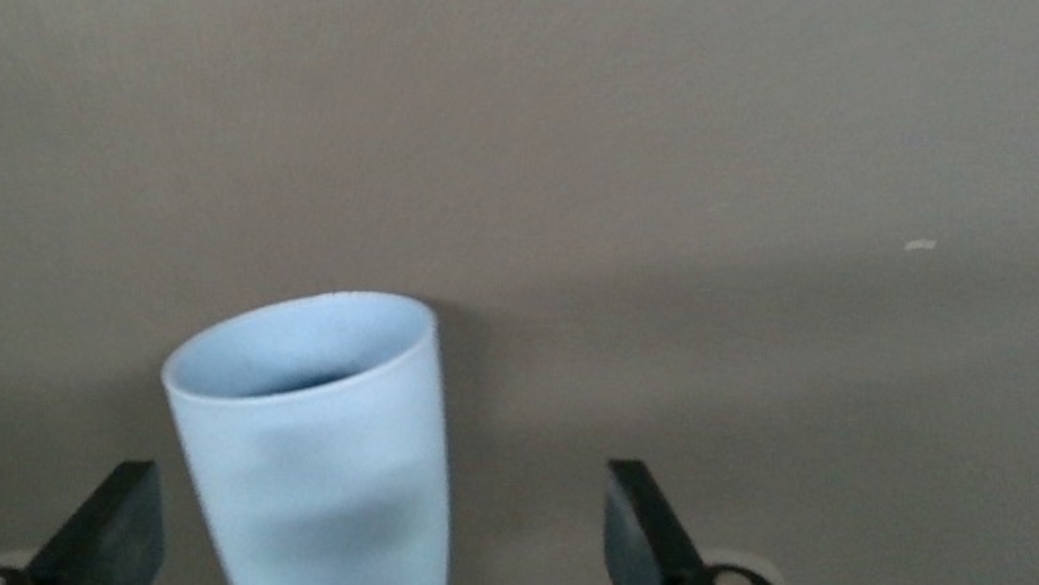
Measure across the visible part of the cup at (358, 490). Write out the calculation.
Actual size: about 7.7 cm
Edges: (201, 503), (446, 483)
Apparent size = sqrt((446 - 201)^2 + (503 - 483)^2) = 246 px
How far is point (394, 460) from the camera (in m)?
0.222
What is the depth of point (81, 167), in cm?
26.3
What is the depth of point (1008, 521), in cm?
27.8
